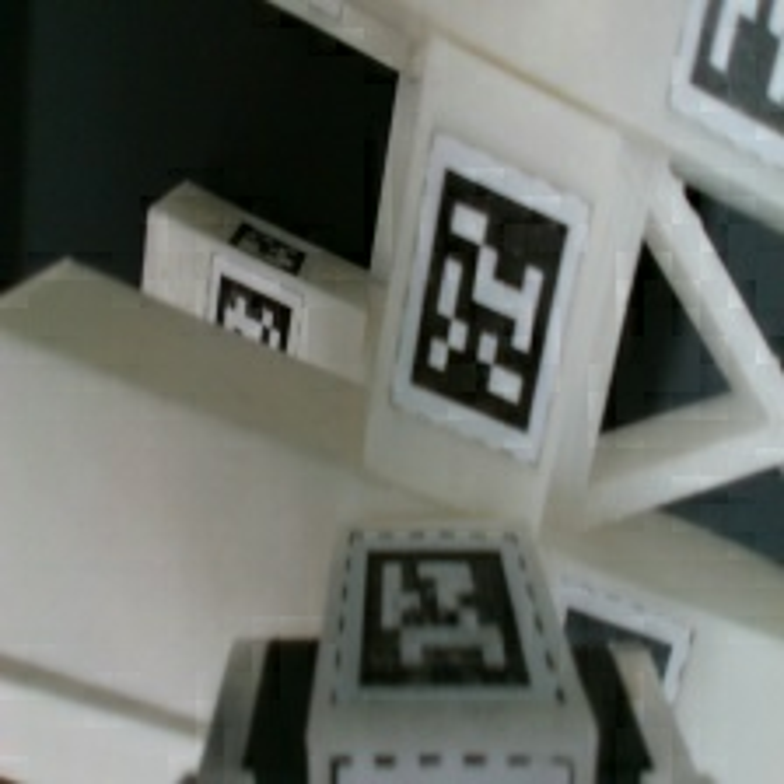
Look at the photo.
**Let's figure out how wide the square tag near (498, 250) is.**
My estimate is 2.5 cm.

